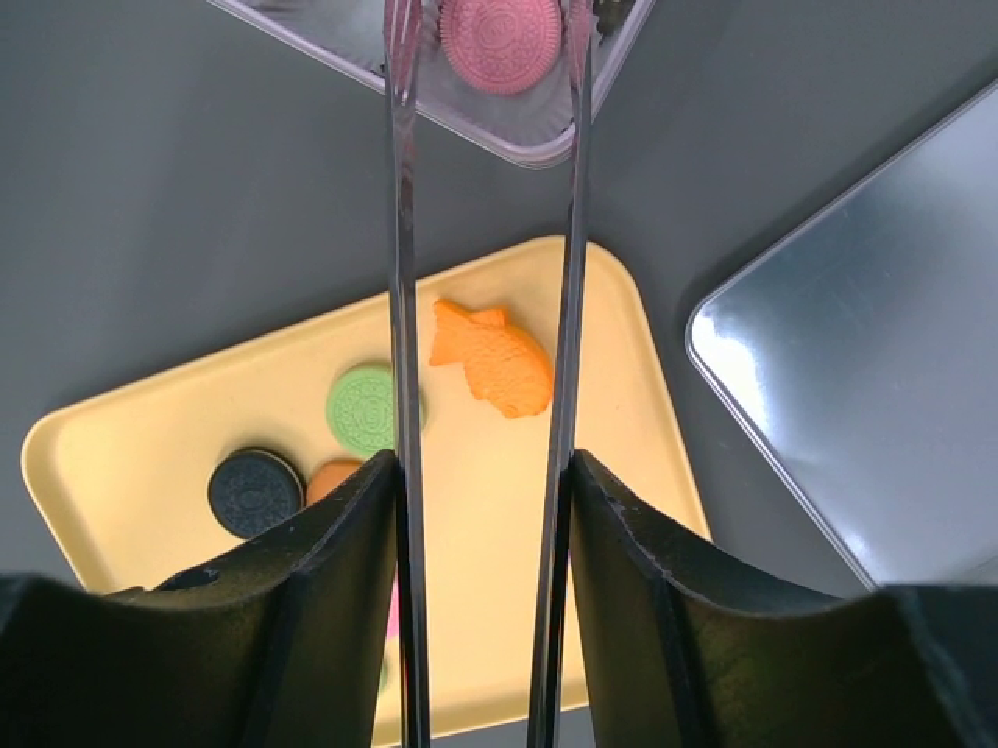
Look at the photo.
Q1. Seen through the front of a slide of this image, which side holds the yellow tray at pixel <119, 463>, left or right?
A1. Left

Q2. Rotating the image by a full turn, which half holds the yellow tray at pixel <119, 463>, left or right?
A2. Left

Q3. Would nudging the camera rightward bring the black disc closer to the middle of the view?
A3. No

